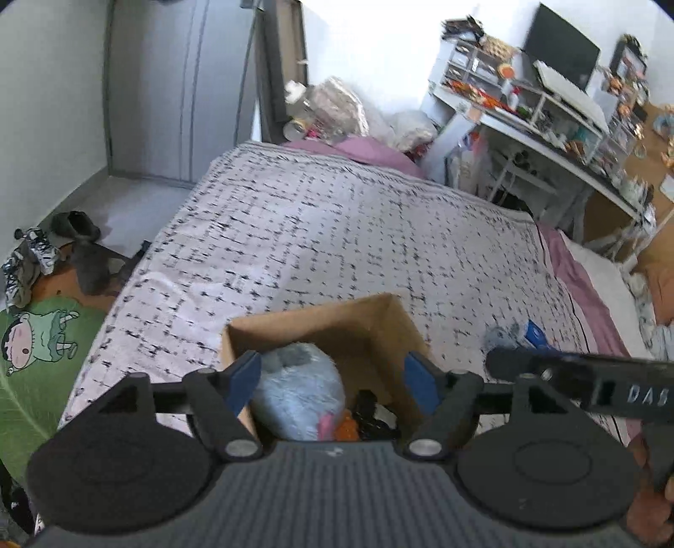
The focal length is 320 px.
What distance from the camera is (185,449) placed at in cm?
5.4

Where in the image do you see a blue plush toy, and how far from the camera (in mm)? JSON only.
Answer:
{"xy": [295, 391], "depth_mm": 212}

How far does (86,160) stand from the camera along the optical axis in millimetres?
1036

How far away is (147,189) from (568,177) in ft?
6.378

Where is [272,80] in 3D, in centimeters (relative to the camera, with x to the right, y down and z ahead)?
(-15.9, -52.5, 69.0)

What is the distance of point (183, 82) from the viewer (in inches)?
38.63

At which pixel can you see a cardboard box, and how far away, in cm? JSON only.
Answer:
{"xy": [366, 324], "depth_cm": 30.3}

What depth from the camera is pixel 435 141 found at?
805 mm

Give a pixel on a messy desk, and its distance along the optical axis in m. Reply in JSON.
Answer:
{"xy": [548, 147], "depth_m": 0.656}

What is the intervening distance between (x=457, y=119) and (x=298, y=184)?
455mm

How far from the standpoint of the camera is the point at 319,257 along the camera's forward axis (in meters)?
0.446

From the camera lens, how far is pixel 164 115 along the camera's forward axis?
1078 mm

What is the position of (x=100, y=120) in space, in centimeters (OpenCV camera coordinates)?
(-110.1, -75.7, 102.9)

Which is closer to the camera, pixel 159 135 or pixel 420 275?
pixel 420 275

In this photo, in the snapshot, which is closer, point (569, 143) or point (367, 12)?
point (367, 12)

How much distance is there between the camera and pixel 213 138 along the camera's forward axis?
1.156 m

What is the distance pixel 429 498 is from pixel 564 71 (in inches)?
56.02

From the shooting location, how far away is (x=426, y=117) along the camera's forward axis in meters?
0.906

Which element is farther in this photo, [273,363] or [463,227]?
[463,227]

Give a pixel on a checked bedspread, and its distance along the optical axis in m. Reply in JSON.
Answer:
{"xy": [337, 235], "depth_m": 0.490}

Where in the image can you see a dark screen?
(562, 49)

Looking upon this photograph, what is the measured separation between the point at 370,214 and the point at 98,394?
49.8 centimetres
